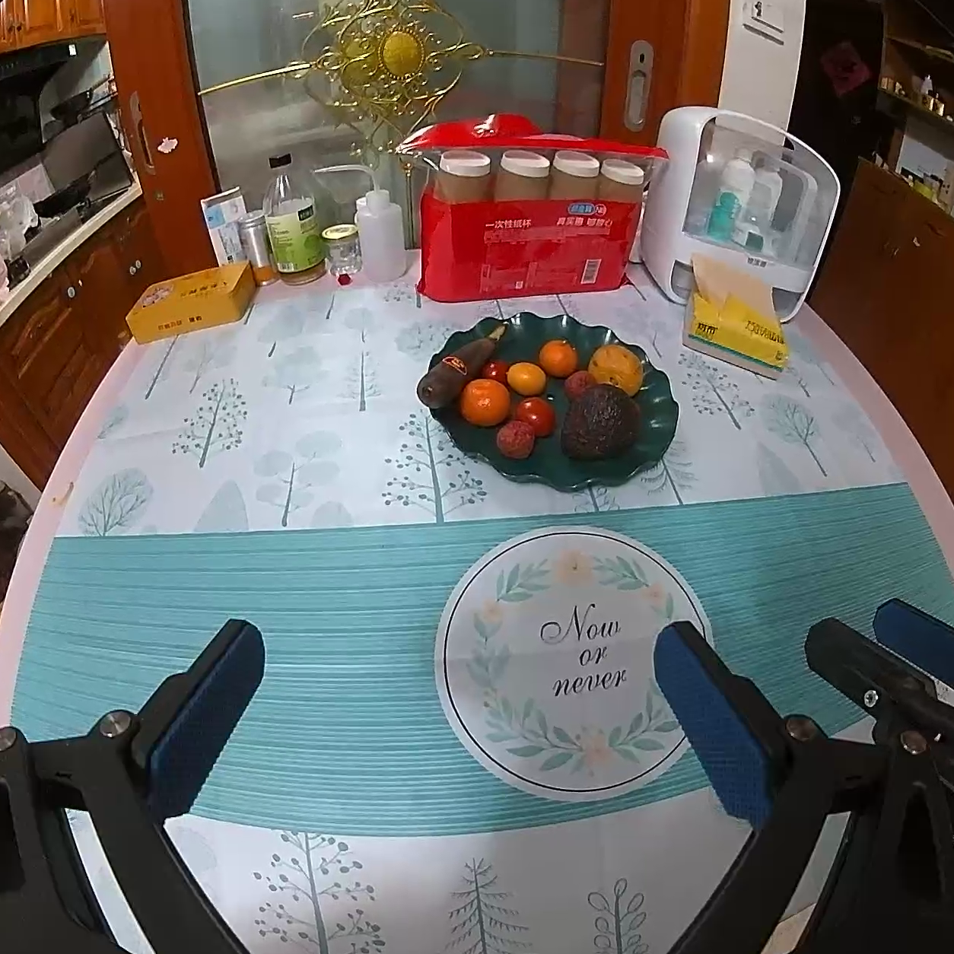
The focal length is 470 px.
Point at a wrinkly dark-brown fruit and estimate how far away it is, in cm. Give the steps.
Pixel: (602, 421)
Opposite edges: (600, 383), (600, 458)
Size in the image = 458 - 383 = 75 px
Real size: about 6.2 cm
Distance = focal length * real size / size in the image = 470 * 6.2 / 75 = 38.9 cm
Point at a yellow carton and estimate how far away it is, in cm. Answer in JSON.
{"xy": [209, 298], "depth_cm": 52.1}
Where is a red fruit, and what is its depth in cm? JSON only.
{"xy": [513, 439], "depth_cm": 37.7}
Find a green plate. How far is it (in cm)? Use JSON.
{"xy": [526, 332], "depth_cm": 48.9}
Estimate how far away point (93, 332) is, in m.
1.203
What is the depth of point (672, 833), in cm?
21.8
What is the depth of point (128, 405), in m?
0.464
